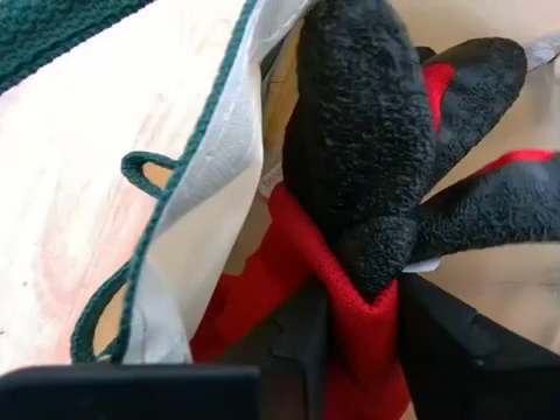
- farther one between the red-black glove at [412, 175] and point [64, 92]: Point [64, 92]
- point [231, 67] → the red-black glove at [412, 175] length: 4 cm
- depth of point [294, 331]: 7 cm
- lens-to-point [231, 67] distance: 7 cm
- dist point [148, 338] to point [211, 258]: 2 cm
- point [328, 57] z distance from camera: 8 cm
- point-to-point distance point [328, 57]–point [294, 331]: 6 cm
